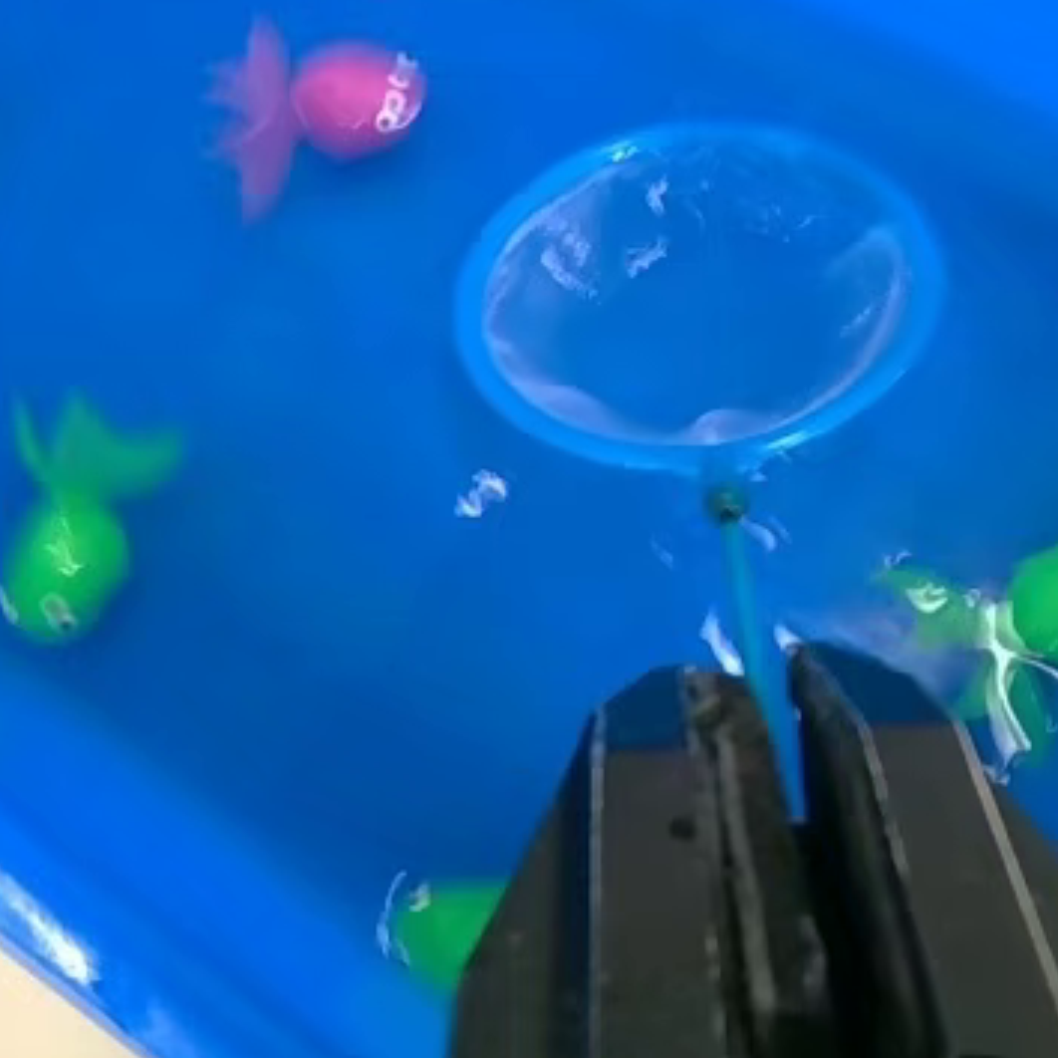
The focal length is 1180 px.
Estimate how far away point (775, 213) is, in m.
0.188
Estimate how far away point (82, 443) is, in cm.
19.7
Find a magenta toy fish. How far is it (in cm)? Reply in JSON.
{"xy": [327, 103], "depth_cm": 20.5}
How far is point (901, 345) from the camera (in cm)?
18.1
